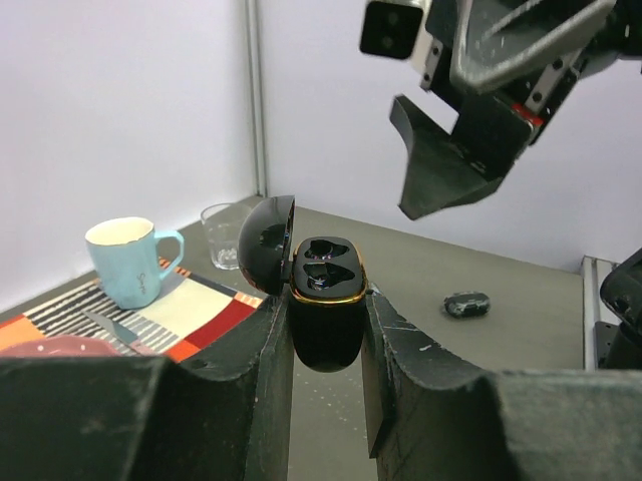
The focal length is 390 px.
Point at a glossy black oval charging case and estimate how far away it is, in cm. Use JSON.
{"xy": [324, 276], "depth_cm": 12.4}
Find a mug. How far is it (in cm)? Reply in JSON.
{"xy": [121, 245], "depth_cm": 48.7}
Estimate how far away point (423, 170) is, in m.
0.235
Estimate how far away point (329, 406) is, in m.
0.411
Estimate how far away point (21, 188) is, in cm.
55.6
